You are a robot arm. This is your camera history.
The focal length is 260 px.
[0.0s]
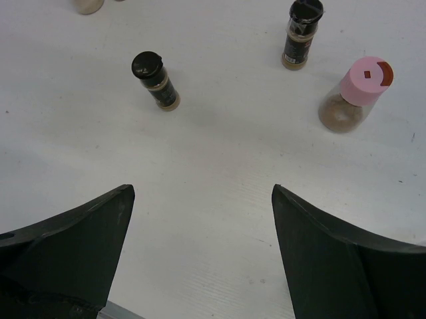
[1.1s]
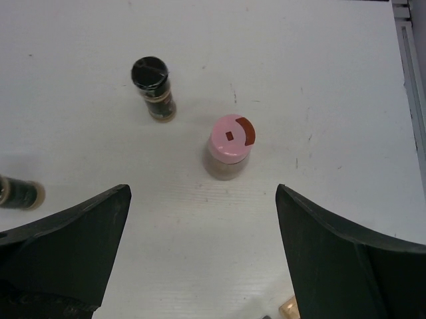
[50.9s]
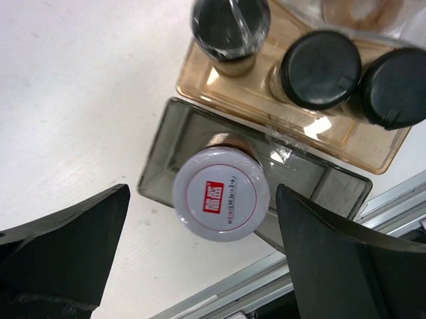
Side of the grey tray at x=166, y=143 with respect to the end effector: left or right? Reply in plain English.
Going by the photo, left.
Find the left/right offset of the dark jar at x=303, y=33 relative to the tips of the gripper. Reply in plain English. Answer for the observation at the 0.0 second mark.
Maybe 12.3 cm to the right.
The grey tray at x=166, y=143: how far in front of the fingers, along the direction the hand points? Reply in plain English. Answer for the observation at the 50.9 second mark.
6.0 cm in the pointing direction.
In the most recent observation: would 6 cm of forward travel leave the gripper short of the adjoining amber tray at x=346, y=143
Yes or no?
yes
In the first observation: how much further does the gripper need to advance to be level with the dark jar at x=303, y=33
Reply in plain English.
26.7 cm from the fingertips.
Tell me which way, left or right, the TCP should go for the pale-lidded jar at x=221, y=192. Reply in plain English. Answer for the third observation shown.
That's right.
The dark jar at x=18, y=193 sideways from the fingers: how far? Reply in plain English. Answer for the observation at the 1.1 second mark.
22.4 cm to the left, roughly.
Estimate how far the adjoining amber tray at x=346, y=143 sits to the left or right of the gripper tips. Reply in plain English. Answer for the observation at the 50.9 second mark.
Just about 12.7 cm to the right.
